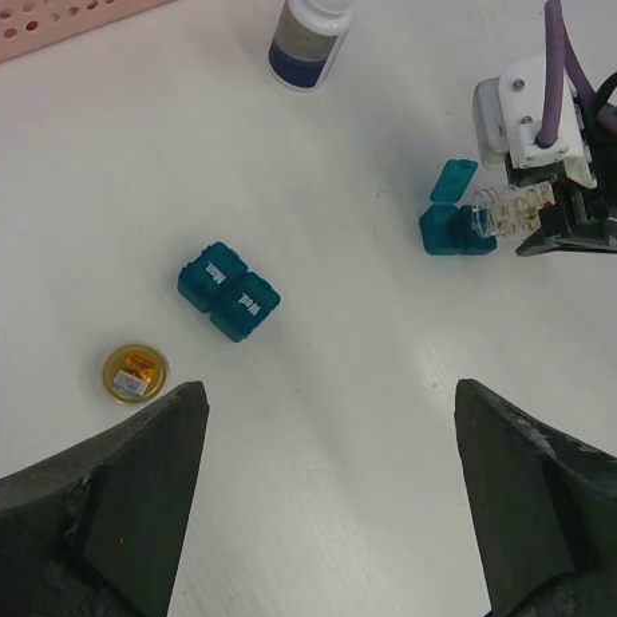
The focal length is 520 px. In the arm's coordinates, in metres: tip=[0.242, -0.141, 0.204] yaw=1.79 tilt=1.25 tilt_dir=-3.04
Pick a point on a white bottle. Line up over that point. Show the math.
White bottle: pixel (311, 32)
Where the gripper would land: (226, 455)
Error right in the picture ≈ 0.031 m
Error up in the picture ≈ 0.289 m
Picture right, in the arm's axes = (cos(yaw), sin(yaw)) = (cos(1.79), sin(1.79)) = (-0.217, 0.976)
Picture up, in the arm's axes = (-sin(yaw), cos(yaw)) = (-0.976, -0.217)
Move = error right * picture right + error up * picture up = 0.031 * (-0.217, 0.976) + 0.289 * (-0.976, -0.217) = (-0.289, -0.032) m
New position = tip + move = (0.242, -0.141) + (-0.289, -0.032) = (-0.047, -0.173) m
Distance to move = sqrt((-0.289)^2 + (-0.032)^2) = 0.291 m
Lined up already (within 0.02 m)? 0.291 >= 0.02, so no
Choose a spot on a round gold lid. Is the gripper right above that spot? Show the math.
Round gold lid: pixel (135, 367)
Where the gripper would land: (226, 455)
Error right in the picture ≈ -0.058 m
Error up in the picture ≈ 0.047 m
Picture right, in the arm's axes = (cos(yaw), sin(yaw)) = (cos(1.79), sin(1.79)) = (-0.217, 0.976)
Picture up, in the arm's axes = (-sin(yaw), cos(yaw)) = (-0.976, -0.217)
Move = error right * picture right + error up * picture up = -0.058 * (-0.217, 0.976) + 0.047 * (-0.976, -0.217) = (-0.033, -0.067) m
New position = tip + move = (0.242, -0.141) + (-0.033, -0.067) = (0.209, -0.208) m
Distance to move = sqrt((-0.033)^2 + (-0.067)^2) = 0.075 m
Lined up (within 0.02 m)? 0.075 >= 0.02, so no
